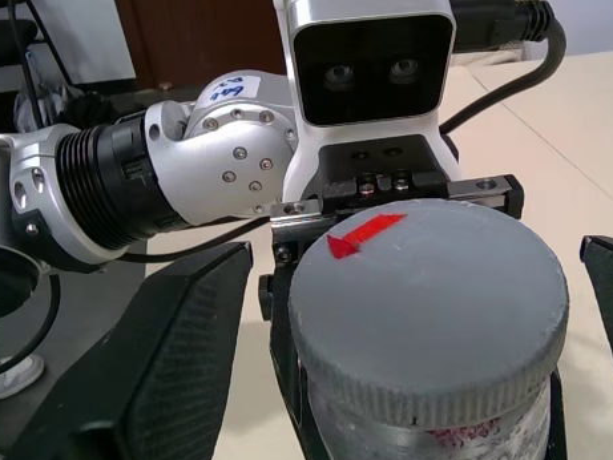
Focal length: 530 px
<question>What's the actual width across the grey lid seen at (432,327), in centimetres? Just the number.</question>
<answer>4.7</answer>
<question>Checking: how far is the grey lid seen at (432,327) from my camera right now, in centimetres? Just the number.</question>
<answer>8.4</answer>
